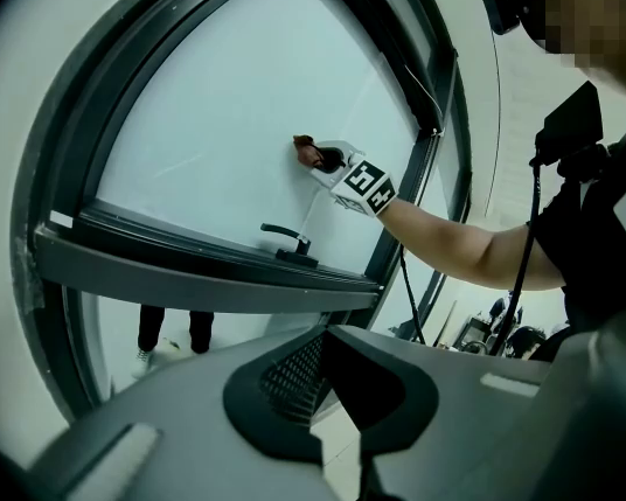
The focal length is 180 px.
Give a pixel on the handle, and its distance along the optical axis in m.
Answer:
(299, 244), 0.402 m

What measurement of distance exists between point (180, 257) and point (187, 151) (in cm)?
17.6

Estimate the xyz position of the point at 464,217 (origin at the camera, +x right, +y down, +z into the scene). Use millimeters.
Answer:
(2557, -534, 2369)

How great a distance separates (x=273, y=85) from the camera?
27.0 centimetres

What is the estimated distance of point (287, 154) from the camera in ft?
1.145

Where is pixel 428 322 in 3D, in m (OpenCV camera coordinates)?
(1.908, 1.248, 2.522)

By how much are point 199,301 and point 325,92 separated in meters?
0.517

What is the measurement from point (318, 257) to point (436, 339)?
329.1cm

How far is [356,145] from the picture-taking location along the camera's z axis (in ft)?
1.488

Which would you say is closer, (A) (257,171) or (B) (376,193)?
(B) (376,193)

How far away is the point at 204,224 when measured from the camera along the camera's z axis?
0.997ft

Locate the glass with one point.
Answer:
[222,120]

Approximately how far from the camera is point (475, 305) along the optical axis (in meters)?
2.324

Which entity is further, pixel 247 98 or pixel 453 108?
pixel 453 108

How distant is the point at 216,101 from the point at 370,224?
0.580 m

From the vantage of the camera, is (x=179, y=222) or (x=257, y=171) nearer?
(x=179, y=222)

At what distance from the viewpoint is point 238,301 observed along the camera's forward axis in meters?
0.312

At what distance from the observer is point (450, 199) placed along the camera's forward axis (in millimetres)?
1602

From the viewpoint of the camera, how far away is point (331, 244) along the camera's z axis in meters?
0.530
